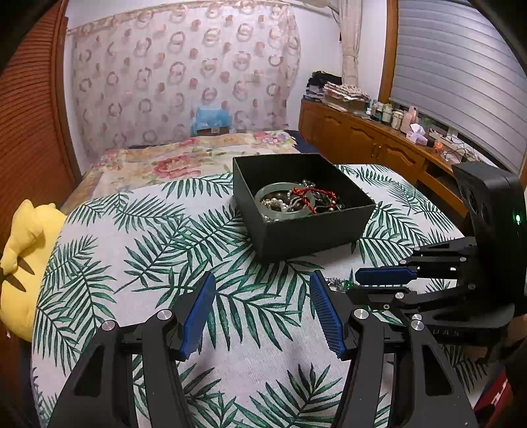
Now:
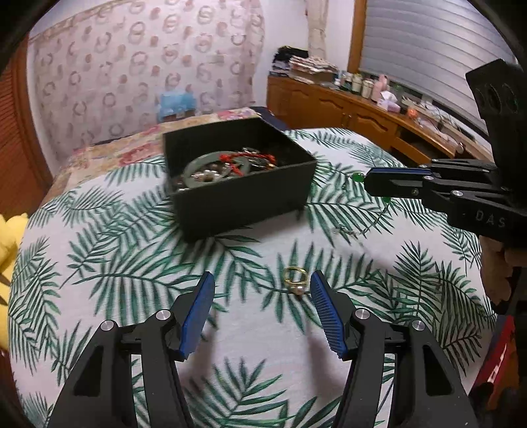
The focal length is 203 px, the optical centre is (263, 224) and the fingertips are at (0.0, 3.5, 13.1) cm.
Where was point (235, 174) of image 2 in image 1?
[308, 209]
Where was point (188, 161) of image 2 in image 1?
[258, 188]
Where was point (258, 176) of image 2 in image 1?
[334, 215]
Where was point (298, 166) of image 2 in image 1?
[361, 208]
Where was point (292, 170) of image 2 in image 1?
[357, 211]
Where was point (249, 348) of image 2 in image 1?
[317, 356]
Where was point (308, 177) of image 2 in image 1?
[367, 217]
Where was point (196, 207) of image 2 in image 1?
[278, 236]
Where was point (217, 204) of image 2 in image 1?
[298, 235]
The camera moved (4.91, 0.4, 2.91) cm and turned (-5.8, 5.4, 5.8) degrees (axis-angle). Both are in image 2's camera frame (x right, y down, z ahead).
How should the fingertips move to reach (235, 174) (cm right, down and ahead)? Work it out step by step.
Match in image 1: (308, 209)
Lens distortion: small
With the camera's turn undone = (308, 209) rotated by (5.8, -5.4, -5.8) degrees = (286, 185)
Shift in x = 286 − 235 = 51 px
Pixels from centre = 286 − 263 = 23 px
Depth = (focal length × move right − pixels from centre × move ahead) ÷ shift = (203 × 4.91 − 23 × 2.91) ÷ 51 = (996.73 − 66.93) ÷ 51 = 929.8 ÷ 51 = 18.2 cm
Right of the camera = (x − centre x) × depth ÷ focal length = (235 − 263) × 18.2 ÷ 203 = -2.5 cm
Down from the camera = (y − centre y) × depth ÷ focal length = (174 − 224) × 18.2 ÷ 203 = -4.5 cm
Offset = (right, down, depth) − fingertips = (-2.5, -4.5, 18.2) − (0.0, 3.5, 13.1) = (-2.5, -8.0, 5.1) cm
Between the fingers? no
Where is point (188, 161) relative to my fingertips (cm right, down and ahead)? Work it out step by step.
Match in image 1: (258, 188)
Lens distortion: too large to triangulate
Estimated depth ≈ 23.2 cm
Right of the camera ≈ -9.3 cm
Down from the camera ≈ -7.9 cm
Offset = (right, down, depth) − fingertips = (-9.3, -7.9, 23.2) − (0.0, 3.5, 13.1) = (-9.3, -11.4, 10.1) cm
Between the fingers? no
